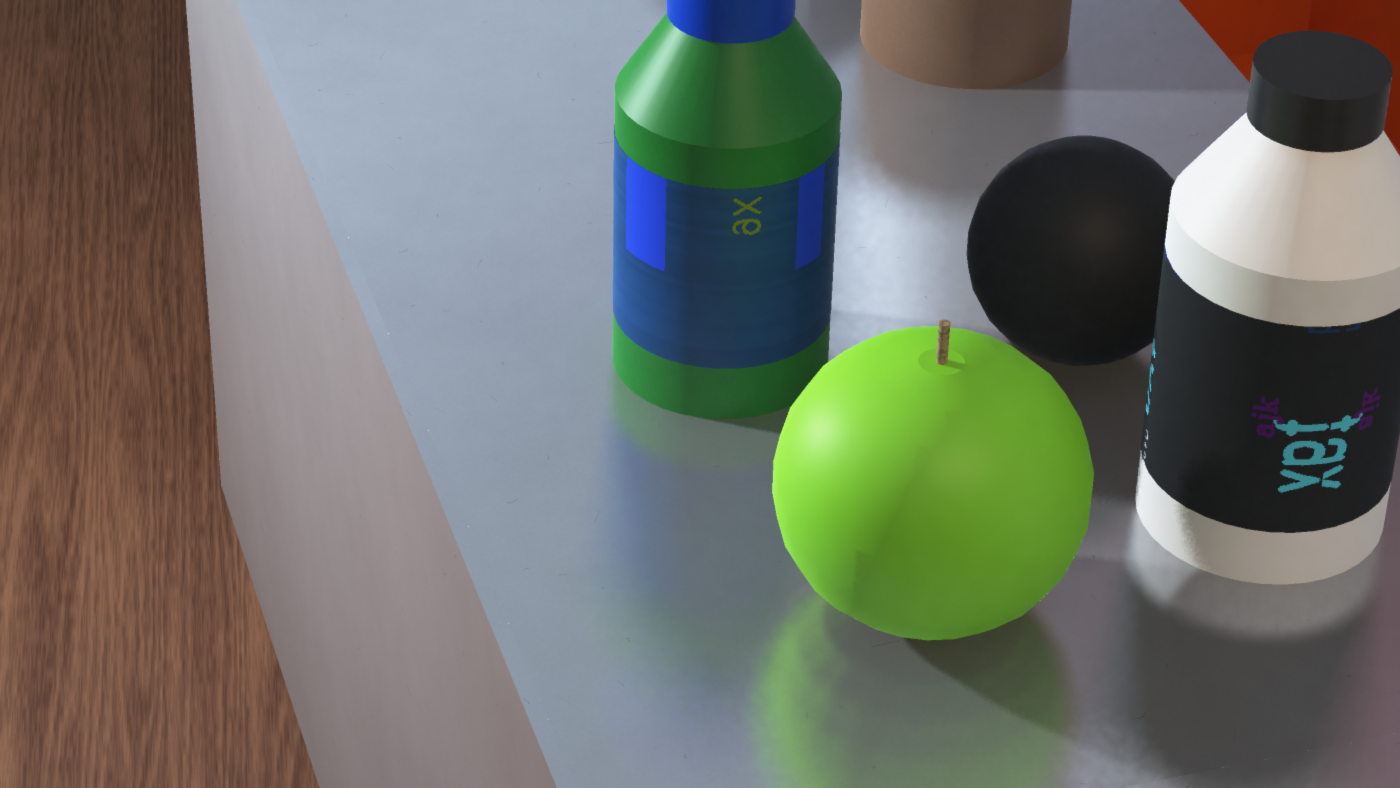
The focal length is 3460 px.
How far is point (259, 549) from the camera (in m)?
1.15
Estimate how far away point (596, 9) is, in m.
1.01
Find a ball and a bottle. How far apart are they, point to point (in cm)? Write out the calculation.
Ball: pixel (1072, 249), depth ≈ 82.7 cm
Bottle: pixel (1280, 326), depth ≈ 75.3 cm
Gap in the image plane ≈ 4.2 cm
Depth gap = 82.7 - 75.3 = 7.4 cm
Total distance = √(gap in the image plane² + depth gap²) = √(4.2² + 7.4²) = 8.5 cm
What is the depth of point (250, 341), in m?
1.09
